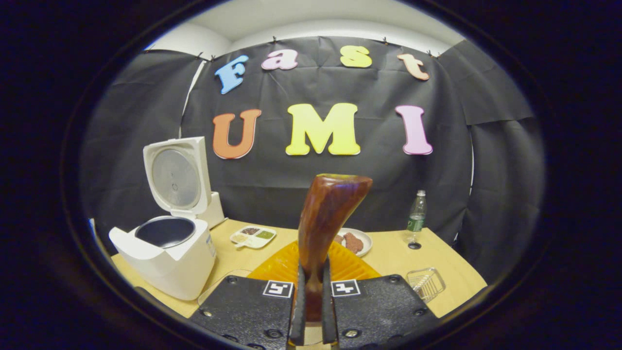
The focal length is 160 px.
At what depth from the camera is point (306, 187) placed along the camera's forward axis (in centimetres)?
72.6

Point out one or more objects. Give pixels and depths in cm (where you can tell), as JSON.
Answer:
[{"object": "brown wooden spoon", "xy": [325, 218], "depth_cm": 7.6}, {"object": "divided dish", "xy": [252, 236], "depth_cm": 53.4}, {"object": "wire rack", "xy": [426, 283]}, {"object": "plastic bottle", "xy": [416, 217], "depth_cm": 45.1}, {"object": "open cooker", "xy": [170, 257]}]

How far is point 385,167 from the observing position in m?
0.669

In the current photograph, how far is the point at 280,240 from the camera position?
54.7 centimetres

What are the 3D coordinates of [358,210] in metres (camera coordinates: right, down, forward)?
(0.222, 0.176, 0.700)

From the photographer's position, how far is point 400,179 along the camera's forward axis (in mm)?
662

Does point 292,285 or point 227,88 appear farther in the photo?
point 227,88

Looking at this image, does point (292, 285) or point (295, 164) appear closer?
point (292, 285)

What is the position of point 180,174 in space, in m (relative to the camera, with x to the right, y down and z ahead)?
(-0.356, -0.010, 0.310)

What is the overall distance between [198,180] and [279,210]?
48.5 cm

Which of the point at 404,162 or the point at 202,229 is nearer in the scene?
the point at 202,229

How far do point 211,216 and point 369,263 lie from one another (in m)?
0.652

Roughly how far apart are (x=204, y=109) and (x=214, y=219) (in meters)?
0.680

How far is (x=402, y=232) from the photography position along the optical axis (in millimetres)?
563

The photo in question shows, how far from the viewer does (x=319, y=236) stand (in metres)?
0.080

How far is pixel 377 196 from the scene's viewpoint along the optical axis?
683 mm

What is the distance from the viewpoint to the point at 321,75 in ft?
2.314

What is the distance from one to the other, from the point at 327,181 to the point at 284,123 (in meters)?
0.747
